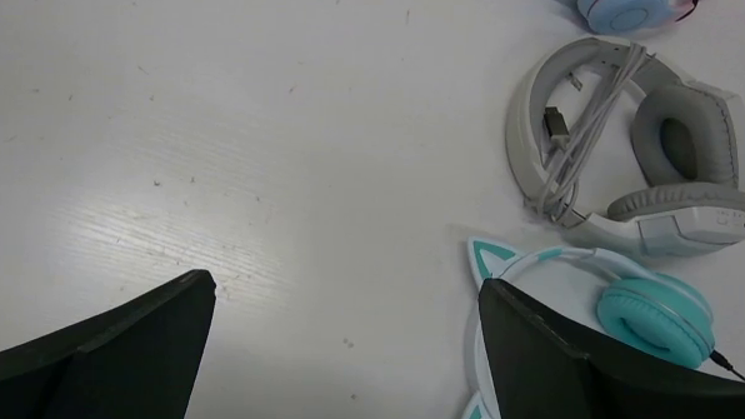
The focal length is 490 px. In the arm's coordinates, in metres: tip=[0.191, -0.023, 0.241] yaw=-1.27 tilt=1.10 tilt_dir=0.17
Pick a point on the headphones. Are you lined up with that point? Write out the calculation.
Headphones: pixel (690, 130)
Where the gripper would land if it went straight down: (275, 311)
Error right in the picture ≈ 0.334 m
Error up in the picture ≈ 0.155 m
Picture right, in the arm's axes = (cos(yaw), sin(yaw)) = (cos(-1.27), sin(-1.27)) = (0.296, -0.955)
Picture up, in the arm's axes = (-sin(yaw), cos(yaw)) = (0.955, 0.296)
Move = error right × picture right + error up × picture up = 0.334 × (0.296, -0.955) + 0.155 × (0.955, 0.296) = (0.247, -0.273) m
New position = tip + move = (0.191, -0.023) + (0.247, -0.273) = (0.438, -0.296) m
Length of the move = √(0.247² + (-0.273)²) = 0.368 m
Lined up (within 0.02 m)? 0.368 ≥ 0.02, so no
